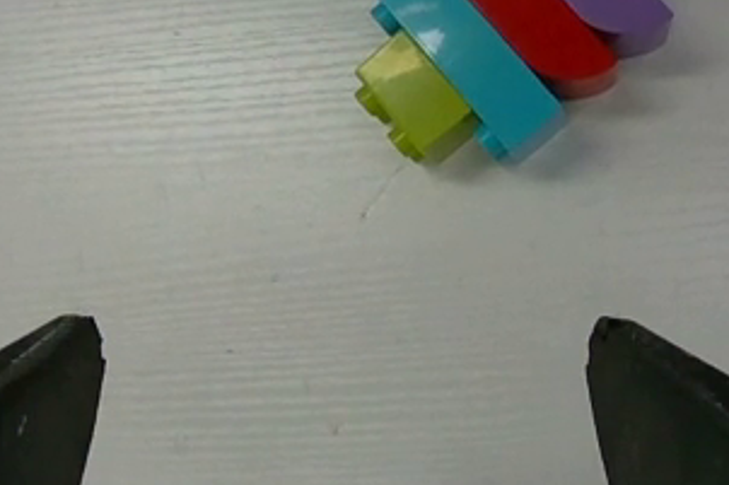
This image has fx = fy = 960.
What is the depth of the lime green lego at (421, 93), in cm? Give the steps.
Real span ≈ 2.0 cm
Opposite edges: (389, 121), (443, 76)
Span in pixels = sqrt((443 - 389)^2 + (121 - 76)^2) = 70 px
Distance from the camera = focal length * real span / span in pixels = 960 * 2.0 / 70 = 27.4 cm
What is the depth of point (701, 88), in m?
0.28
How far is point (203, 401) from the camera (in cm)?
31.2
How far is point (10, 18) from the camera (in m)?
0.34
